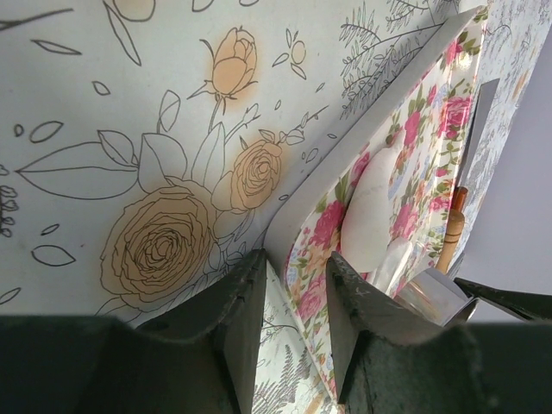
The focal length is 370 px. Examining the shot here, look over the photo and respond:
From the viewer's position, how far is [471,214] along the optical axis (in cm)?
65.1

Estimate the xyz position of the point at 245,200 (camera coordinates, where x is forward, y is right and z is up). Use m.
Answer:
(0.132, -0.011, 0.002)

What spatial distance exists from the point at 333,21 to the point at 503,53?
1.122 feet

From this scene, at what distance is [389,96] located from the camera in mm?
178

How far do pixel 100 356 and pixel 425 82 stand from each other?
0.732 feet

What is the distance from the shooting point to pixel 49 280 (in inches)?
3.46

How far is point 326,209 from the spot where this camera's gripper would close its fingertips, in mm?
35

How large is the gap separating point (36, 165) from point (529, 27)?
1.800 ft

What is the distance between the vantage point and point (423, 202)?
0.31 m

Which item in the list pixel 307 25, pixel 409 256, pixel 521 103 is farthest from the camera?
pixel 521 103

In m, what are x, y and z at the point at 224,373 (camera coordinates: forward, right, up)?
(0.070, -0.010, -0.031)

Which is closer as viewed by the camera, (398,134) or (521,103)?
(398,134)

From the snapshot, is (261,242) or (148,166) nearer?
(148,166)

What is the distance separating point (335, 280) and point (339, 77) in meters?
0.09

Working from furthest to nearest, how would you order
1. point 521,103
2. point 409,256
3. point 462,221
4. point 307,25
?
point 521,103 > point 462,221 > point 409,256 > point 307,25

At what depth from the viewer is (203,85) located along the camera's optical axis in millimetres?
100

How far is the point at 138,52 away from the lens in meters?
0.08

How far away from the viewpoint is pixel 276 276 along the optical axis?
171 mm

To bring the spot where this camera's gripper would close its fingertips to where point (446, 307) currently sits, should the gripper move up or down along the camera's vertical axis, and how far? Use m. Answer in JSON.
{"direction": "down", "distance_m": 0.045}

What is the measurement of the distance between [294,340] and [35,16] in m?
0.19

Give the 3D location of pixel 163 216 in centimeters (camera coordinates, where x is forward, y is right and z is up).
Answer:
(10.6, -3.1, -0.3)

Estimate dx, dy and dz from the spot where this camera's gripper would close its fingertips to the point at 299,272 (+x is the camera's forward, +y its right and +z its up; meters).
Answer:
(0.027, 0.004, -0.011)

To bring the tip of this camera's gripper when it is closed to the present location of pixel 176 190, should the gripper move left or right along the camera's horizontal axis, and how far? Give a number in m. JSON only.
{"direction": "left", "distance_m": 0.035}

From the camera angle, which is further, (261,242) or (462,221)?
(462,221)

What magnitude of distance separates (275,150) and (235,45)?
0.04 meters

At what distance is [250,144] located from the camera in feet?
0.41

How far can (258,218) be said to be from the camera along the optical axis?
0.14 m
